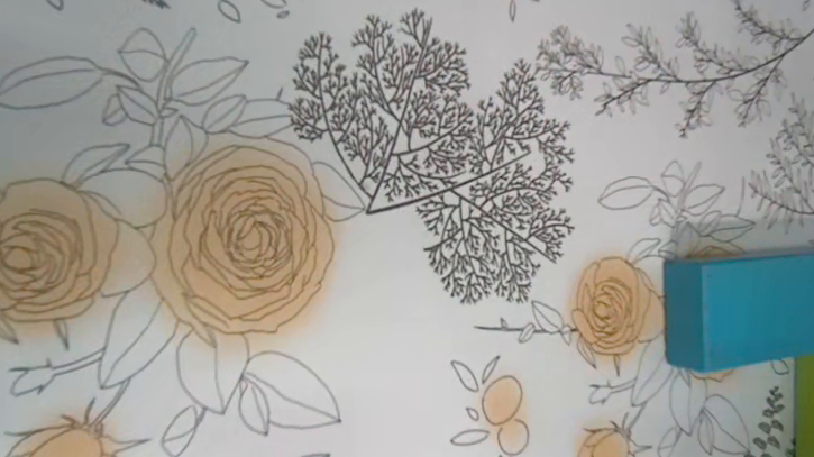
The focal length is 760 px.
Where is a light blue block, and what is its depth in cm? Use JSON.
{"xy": [759, 308], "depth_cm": 21.9}
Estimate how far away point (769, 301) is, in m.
0.221
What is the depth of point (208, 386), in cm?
16.1
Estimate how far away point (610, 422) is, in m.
0.212
